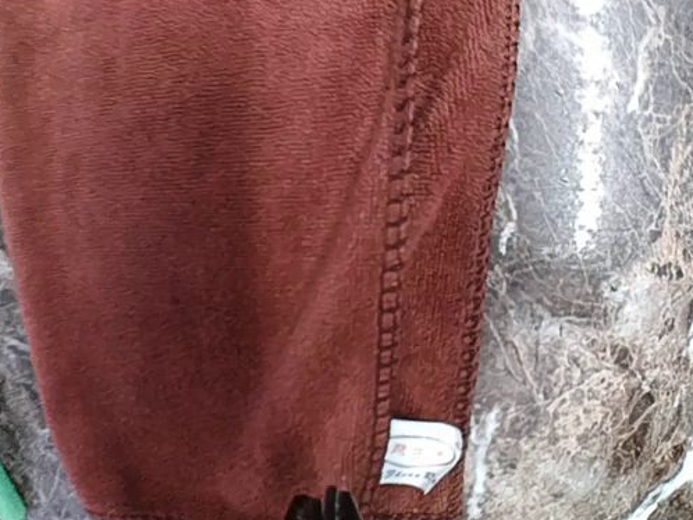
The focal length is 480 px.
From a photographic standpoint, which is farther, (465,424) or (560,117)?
(465,424)

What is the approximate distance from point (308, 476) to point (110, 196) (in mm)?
98

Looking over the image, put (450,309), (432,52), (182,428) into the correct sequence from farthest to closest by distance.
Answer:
(182,428) > (450,309) > (432,52)

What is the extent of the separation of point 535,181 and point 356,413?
7.5cm

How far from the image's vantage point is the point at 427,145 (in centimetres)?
10.5

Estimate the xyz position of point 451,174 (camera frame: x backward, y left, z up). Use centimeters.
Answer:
(-10.8, -2.4, 2.0)

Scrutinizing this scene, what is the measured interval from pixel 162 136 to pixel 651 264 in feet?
0.443

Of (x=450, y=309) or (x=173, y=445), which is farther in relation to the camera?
(x=173, y=445)

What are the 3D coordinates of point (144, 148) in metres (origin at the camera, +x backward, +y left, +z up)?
(-0.116, 0.053, 0.030)

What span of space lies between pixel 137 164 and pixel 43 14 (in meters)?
0.056

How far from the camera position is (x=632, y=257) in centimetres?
11.2

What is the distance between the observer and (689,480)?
12.9 cm

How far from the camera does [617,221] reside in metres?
0.110

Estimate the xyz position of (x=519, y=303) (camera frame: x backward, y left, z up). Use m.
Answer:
(-0.121, -0.046, -0.012)

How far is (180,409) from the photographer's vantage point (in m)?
0.139

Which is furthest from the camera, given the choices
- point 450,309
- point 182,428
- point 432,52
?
point 182,428

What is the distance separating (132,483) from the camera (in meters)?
0.146

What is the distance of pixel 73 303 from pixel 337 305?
0.276ft

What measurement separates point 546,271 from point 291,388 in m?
0.075

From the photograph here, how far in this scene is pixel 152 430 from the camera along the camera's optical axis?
0.468 ft

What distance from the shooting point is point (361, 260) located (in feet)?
0.370

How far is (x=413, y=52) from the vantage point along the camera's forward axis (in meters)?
0.099
